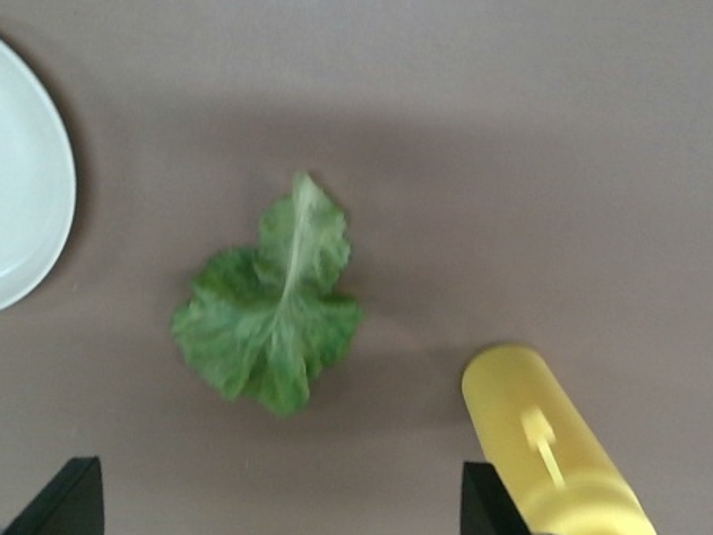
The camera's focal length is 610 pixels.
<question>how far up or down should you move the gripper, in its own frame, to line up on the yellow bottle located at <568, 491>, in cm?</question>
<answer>down by 6.8</answer>
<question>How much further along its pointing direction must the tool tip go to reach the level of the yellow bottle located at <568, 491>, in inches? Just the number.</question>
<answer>4.6</answer>
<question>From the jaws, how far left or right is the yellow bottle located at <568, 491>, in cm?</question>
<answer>right by 12.6</answer>
